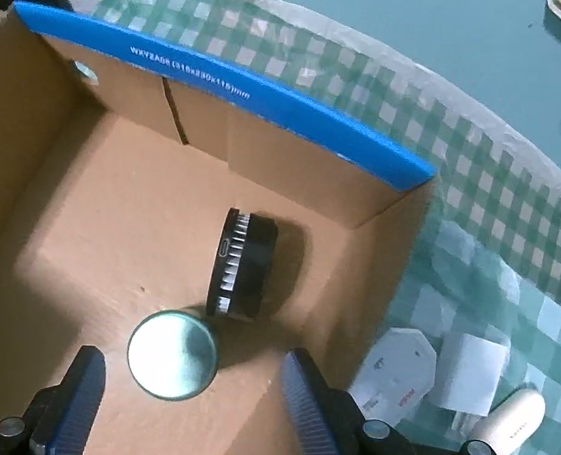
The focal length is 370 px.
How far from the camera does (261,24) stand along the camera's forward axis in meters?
0.663

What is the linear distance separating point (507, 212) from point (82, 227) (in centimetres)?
74.0

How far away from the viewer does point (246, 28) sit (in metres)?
0.665

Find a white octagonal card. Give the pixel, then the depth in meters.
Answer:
(396,373), 0.214 meters

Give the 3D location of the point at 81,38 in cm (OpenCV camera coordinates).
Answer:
(-9.4, -10.0, 15.4)

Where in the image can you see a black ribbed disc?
(244,264)

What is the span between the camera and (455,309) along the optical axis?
0.817 feet

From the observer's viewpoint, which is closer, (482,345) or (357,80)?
(482,345)

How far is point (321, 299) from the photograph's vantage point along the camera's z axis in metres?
0.230

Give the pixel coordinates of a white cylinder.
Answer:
(512, 421)

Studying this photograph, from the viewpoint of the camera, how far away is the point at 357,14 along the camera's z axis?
601 mm

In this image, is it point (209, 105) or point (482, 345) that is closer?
point (209, 105)

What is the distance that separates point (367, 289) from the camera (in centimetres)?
15.8

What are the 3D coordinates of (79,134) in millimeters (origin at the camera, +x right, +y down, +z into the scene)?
(-141, -71, 239)

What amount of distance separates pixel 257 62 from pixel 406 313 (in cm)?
57.0

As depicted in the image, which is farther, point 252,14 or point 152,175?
point 252,14

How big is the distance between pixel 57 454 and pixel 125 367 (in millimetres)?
165

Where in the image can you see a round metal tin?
(171, 355)

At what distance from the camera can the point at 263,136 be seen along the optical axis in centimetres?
18.1

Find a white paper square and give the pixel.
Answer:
[472, 373]

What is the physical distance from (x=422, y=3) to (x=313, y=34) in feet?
0.758

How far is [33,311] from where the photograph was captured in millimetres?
208
